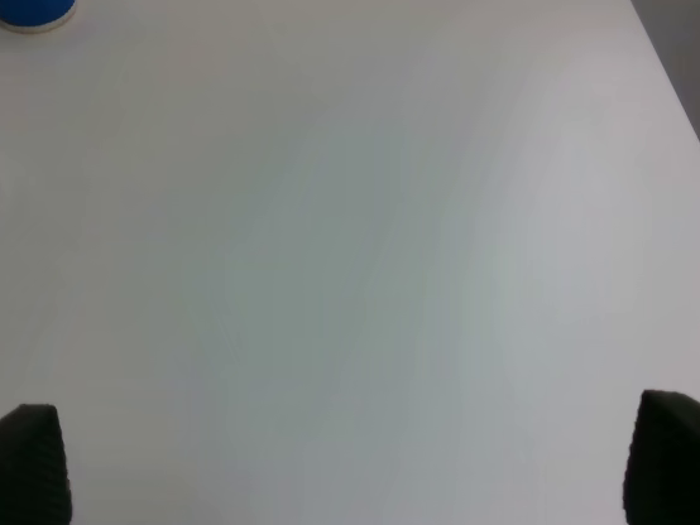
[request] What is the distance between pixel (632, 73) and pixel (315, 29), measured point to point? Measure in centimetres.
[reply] 21.0
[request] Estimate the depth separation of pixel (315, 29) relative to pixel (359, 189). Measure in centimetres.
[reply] 8.8
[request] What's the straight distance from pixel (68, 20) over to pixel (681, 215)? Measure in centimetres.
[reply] 40.8
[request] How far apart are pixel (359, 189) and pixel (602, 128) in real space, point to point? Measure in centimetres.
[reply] 15.7
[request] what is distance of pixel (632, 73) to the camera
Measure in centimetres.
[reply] 50.6
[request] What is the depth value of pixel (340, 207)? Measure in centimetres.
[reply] 43.1
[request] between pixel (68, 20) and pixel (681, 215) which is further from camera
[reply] pixel (68, 20)
